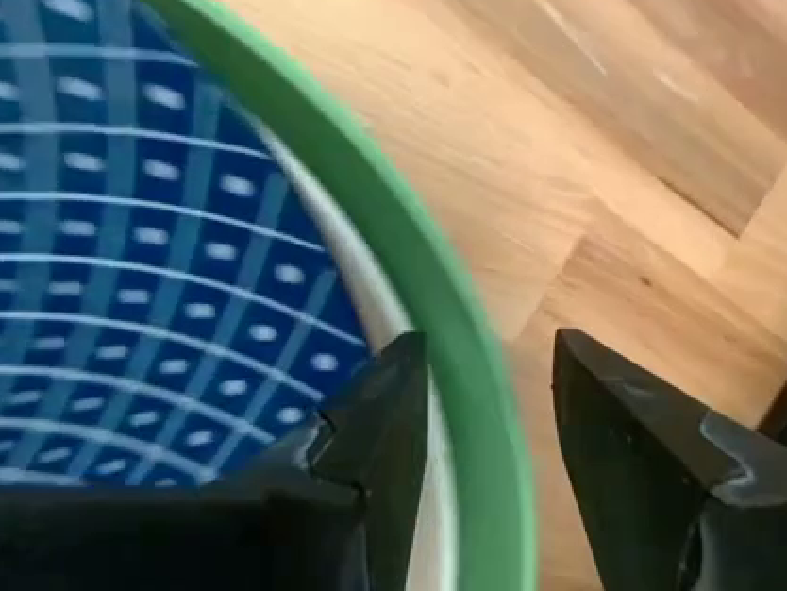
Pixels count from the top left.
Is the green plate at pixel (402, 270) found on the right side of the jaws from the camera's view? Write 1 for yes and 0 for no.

0

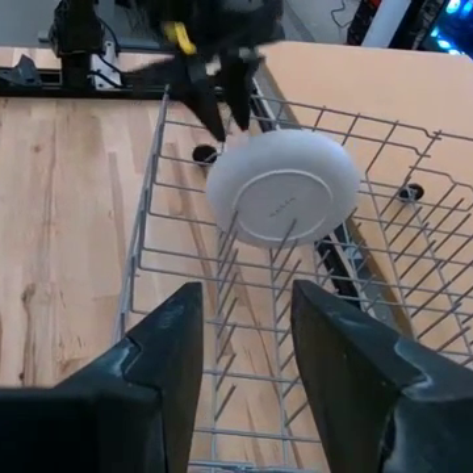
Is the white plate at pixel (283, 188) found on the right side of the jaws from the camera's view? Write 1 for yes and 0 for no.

1

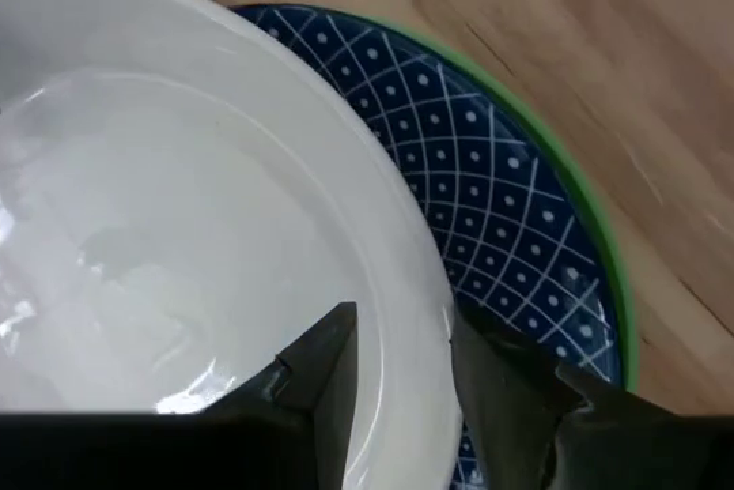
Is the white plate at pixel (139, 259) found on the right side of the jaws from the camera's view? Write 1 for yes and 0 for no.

0

